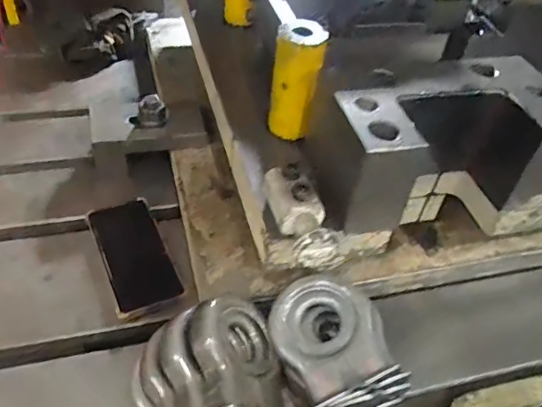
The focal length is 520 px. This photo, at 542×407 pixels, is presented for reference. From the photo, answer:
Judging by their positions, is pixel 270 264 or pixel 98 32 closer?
pixel 270 264

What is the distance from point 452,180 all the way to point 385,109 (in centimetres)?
18.5

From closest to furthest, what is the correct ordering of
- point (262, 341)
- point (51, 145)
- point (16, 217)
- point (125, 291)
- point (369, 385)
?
point (369, 385) → point (262, 341) → point (125, 291) → point (16, 217) → point (51, 145)

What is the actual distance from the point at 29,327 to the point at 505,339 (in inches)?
20.53

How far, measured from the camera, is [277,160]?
602 millimetres

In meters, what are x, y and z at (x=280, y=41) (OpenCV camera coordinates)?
(0.009, -0.162, 0.522)

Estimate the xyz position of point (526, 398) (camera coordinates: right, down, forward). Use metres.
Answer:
(0.274, 0.210, 0.560)

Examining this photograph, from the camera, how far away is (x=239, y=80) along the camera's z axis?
0.66 m

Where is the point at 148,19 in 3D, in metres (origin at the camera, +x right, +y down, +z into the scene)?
(-0.220, -0.329, 0.933)

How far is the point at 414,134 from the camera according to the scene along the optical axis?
1.499 feet

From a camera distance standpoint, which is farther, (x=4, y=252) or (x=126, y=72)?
(x=126, y=72)

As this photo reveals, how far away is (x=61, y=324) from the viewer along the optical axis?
21.15 inches

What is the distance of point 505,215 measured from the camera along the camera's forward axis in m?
0.58

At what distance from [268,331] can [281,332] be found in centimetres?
2.3

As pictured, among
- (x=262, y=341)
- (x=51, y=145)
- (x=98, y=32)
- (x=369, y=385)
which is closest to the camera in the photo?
(x=369, y=385)

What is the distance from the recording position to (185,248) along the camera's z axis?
625 mm

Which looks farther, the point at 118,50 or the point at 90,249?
the point at 118,50

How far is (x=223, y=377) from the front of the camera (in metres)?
0.45

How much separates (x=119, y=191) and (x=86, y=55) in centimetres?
31.7

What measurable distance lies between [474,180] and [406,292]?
0.15m

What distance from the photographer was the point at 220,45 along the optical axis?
2.361ft

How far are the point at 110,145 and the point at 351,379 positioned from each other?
424mm

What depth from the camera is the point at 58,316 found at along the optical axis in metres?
0.54
